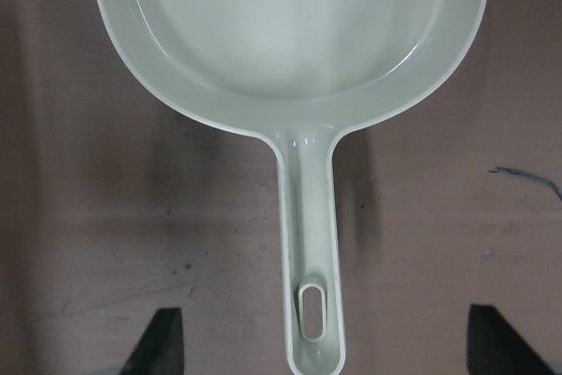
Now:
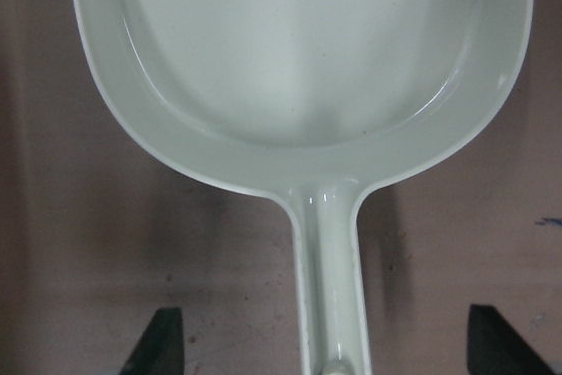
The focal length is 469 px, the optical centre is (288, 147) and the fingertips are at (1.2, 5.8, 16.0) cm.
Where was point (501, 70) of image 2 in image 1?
[461, 36]
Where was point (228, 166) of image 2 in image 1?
[224, 112]
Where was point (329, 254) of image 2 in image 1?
[308, 187]
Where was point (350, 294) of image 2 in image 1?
[325, 220]
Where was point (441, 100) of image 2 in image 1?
[411, 61]
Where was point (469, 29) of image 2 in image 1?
out of view
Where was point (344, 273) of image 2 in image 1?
[320, 202]
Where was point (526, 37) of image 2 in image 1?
[482, 8]
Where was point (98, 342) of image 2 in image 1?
[104, 266]
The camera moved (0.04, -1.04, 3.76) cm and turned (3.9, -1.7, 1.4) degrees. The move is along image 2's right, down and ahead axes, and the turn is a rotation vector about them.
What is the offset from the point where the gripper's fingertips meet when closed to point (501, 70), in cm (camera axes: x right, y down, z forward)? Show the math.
Match in image 1: (461, 36)
Lens distortion: small
Without the rotation = (461, 36) rotated by (-3.9, 1.7, -1.4) degrees = (472, 64)
Parallax in x = 472 - 501 = -29 px
Pixels from centre = 472 - 288 = 184 px
Depth = (focal length * move right - pixels from centre * move ahead) / parallax = (469 * 0.04 - 184 * 3.76) / (-29) = (18.76 - 691.84) / (-29) = -673.08 / (-29) = 23.2 cm
Right of the camera = (x - centre x) * depth / focal length = (501 - 288) * 23.2 / 469 = 10.5 cm
Down from the camera = (y - centre y) * depth / focal length = (70 - 147) * 23.2 / 469 = -3.8 cm
Offset = (right, down, depth) - fingertips = (10.5, -3.8, 23.2) - (1.2, 5.8, 16.0) = (9.3, -9.6, 7.2) cm
Between the fingers? no
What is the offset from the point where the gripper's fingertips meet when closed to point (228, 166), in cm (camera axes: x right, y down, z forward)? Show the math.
Match in image 1: (224, 112)
Lens distortion: small
Without the rotation = (224, 112) rotated by (-3.9, 1.7, -1.4) degrees = (238, 145)
Parallax in y = 145 - 166 = -21 px
Pixels from centre = 145 - 147 = -2 px
Depth = (focal length * move down - pixels from centre * move ahead) / parallax = (469 * (-1.04) - (-2) * 3.76) / (-21) = (-487.76 - (-7.52)) / (-21) = -480.24 / (-21) = 22.9 cm
Right of the camera = (x - centre x) * depth / focal length = (228 - 288) * 22.9 / 469 = -2.9 cm
Down from the camera = (y - centre y) * depth / focal length = (166 - 147) * 22.9 / 469 = 0.9 cm
Offset = (right, down, depth) - fingertips = (-2.9, 0.9, 22.9) - (1.2, 5.8, 16.0) = (-4.1, -4.9, 6.9) cm
Between the fingers? no
